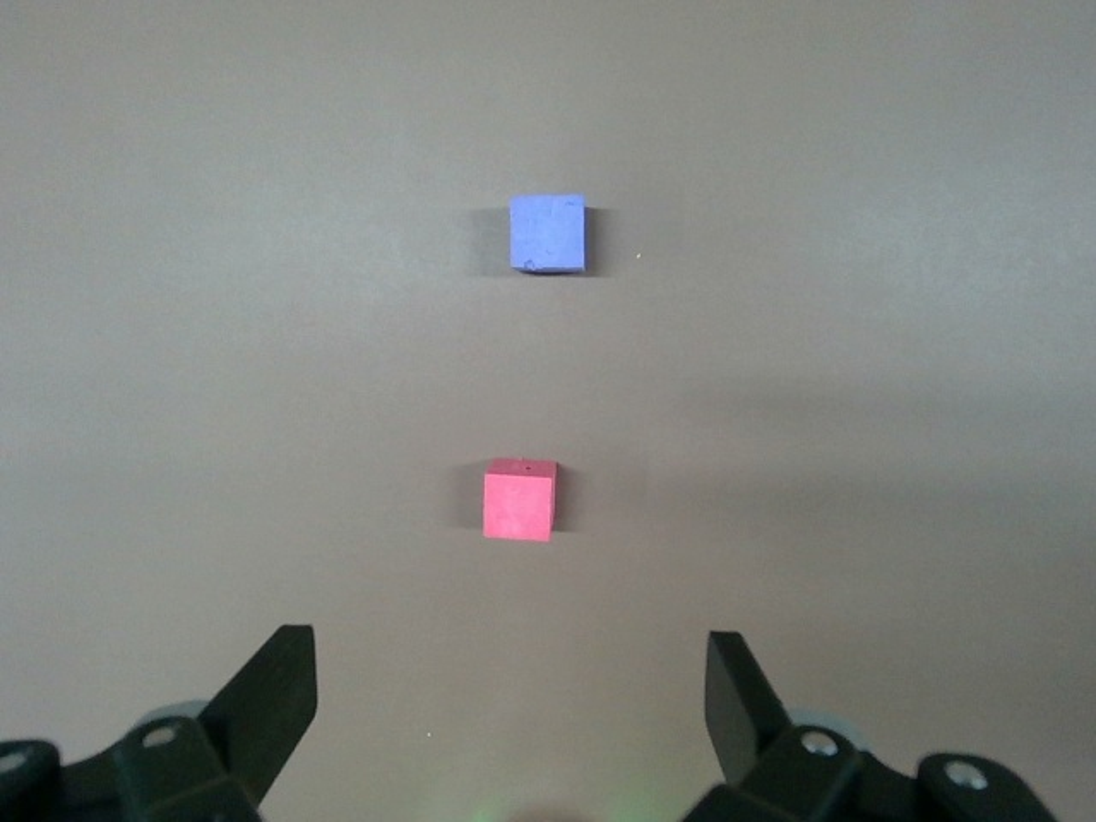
Teleop here, how wide is the pinkish-red cube at [519, 500] so I can set the jaws? ~0.064 m.
Depth to the purple cube at [548, 232], please. ~0.547 m.
